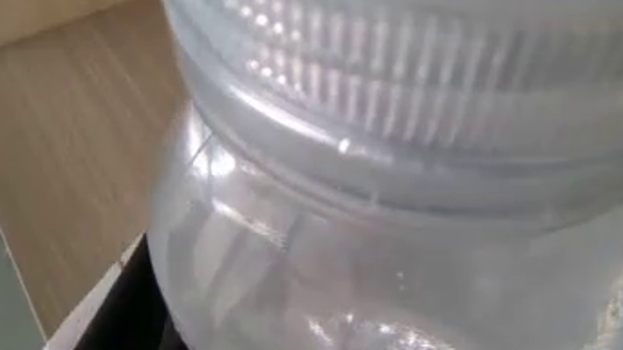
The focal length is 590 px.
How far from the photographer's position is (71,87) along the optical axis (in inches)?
18.48

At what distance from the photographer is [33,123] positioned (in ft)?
1.45

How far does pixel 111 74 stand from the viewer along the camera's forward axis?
479 mm

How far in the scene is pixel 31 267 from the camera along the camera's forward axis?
1.154 ft

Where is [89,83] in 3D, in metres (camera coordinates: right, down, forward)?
(-0.177, -0.073, 0.472)

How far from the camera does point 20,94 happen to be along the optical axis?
0.47 meters

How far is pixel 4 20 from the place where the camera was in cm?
49.7

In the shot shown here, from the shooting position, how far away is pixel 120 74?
0.48 metres

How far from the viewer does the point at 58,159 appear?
41.6 cm

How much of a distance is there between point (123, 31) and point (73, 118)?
0.367 feet

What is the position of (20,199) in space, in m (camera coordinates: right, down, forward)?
(-0.194, 0.016, 0.390)

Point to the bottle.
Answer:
(418, 248)
